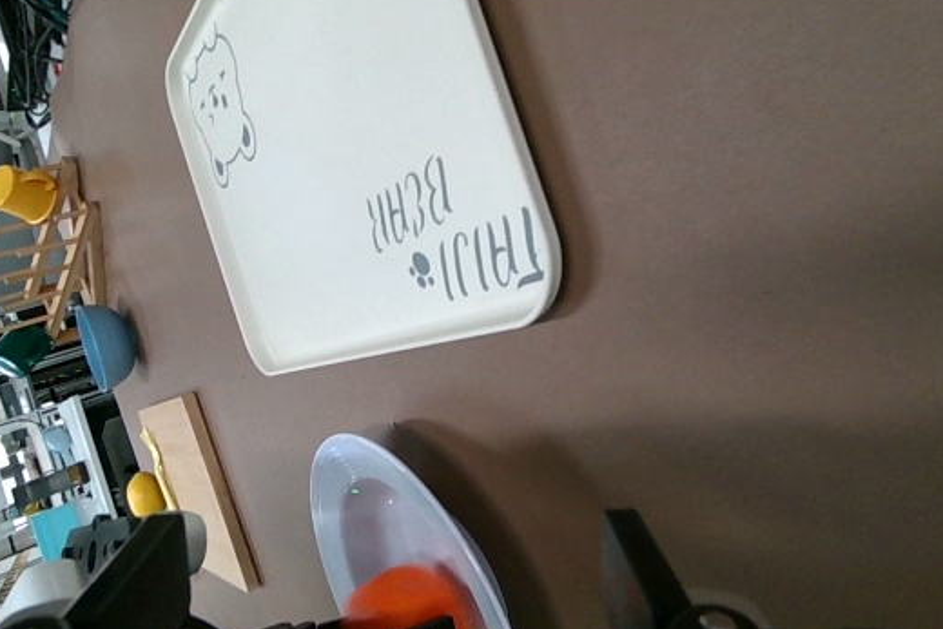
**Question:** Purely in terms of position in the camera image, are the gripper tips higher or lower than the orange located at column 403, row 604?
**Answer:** Higher.

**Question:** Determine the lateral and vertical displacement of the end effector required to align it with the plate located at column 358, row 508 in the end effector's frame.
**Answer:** 4.2 centimetres left and 13.2 centimetres down.

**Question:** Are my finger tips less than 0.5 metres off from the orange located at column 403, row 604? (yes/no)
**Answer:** Yes.

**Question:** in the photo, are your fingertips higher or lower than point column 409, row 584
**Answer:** Higher.

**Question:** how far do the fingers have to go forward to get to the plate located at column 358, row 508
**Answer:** 28.1 centimetres.

